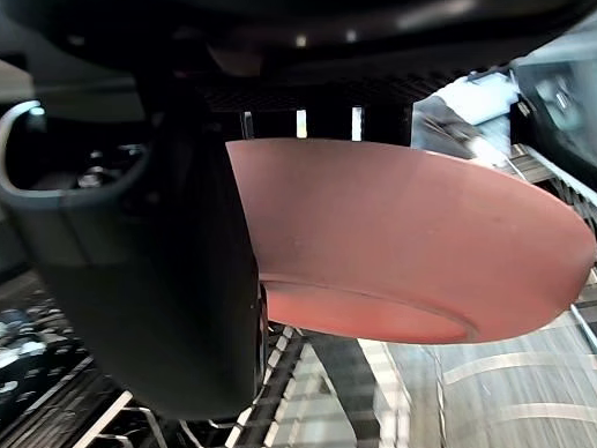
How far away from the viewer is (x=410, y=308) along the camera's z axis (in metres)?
0.191

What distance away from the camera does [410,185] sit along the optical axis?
8.1 cm

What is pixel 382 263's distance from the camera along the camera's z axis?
82 mm

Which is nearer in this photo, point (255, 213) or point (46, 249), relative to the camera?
point (46, 249)

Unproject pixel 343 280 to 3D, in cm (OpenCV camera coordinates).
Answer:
(1.1, 1.3, 8.3)

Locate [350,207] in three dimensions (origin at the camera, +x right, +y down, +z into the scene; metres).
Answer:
(0.012, -0.004, 0.082)

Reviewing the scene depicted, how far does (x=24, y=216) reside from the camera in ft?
0.141

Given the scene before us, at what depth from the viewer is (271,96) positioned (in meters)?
0.075

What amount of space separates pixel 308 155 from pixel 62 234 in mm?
53

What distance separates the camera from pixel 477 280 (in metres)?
0.087

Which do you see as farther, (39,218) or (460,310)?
(460,310)

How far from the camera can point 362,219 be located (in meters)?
0.082

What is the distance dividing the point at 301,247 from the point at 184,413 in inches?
1.63

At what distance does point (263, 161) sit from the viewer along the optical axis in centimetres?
8.3

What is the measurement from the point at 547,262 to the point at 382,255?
0.150 ft

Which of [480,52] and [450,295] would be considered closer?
[480,52]

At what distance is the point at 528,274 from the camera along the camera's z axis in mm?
90

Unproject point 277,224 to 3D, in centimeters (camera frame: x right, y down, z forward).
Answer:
(-0.5, 0.0, 8.3)

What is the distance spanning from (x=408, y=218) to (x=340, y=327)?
0.458 feet

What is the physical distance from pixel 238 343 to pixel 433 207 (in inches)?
2.08

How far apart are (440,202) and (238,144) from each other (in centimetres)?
5.0
